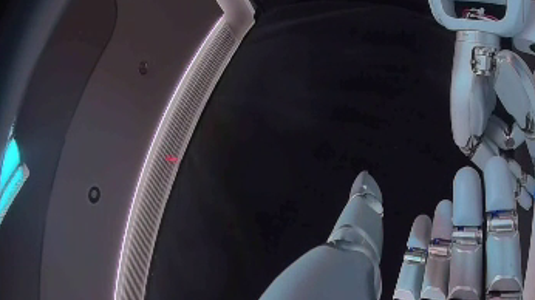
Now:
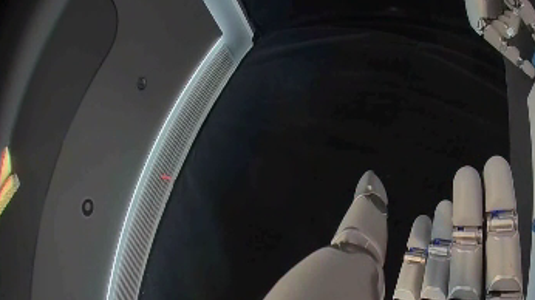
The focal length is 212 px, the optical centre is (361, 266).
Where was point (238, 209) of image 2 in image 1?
[246, 185]
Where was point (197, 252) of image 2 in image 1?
[205, 230]
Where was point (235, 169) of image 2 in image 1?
[242, 146]
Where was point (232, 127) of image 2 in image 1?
[237, 105]
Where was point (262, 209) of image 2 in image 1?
[270, 183]
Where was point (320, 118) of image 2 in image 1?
[326, 92]
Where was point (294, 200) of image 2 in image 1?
[302, 173]
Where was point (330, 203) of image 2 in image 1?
[338, 175]
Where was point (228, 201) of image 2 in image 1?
[235, 178]
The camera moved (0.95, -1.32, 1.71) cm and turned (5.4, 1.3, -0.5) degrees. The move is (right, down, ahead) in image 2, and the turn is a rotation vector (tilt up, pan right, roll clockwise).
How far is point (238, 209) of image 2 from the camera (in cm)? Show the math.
In image 1: (246, 185)
Lens distortion: too large to triangulate
Estimated depth ≈ 68.3 cm
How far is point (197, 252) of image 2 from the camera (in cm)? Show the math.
In image 1: (205, 230)
Lens distortion: too large to triangulate
Estimated depth ≈ 69.4 cm
